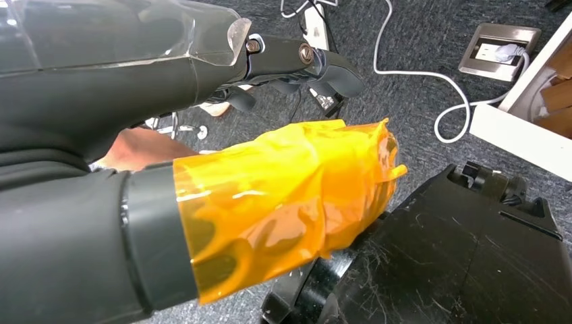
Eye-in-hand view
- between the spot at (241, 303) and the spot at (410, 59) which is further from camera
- the spot at (241, 303)
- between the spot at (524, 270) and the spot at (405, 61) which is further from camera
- the spot at (405, 61)
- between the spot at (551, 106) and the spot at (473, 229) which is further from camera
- the spot at (551, 106)
